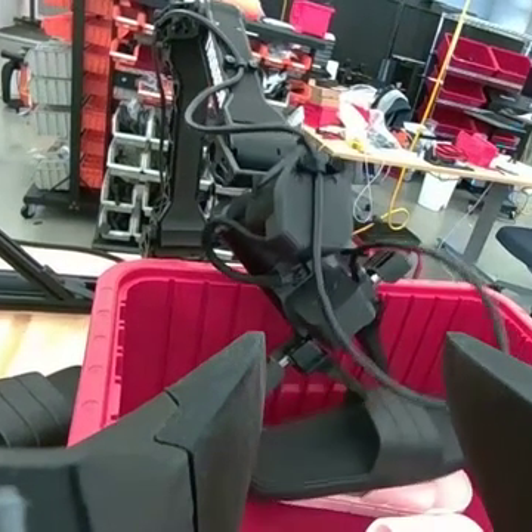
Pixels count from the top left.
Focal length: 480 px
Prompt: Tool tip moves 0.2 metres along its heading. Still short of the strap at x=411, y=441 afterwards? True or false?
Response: True.

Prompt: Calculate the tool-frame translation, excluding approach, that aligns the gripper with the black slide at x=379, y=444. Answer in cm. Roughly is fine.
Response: Go 6 centimetres right and 26 centimetres down.

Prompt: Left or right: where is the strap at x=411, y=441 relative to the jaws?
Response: Pretty sure it's right.

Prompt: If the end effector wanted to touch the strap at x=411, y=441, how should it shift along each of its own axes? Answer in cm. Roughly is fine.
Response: It's 8 centimetres right, 24 centimetres down and 25 centimetres forward in the gripper's frame.

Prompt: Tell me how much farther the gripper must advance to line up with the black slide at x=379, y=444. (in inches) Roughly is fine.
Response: 10 inches.

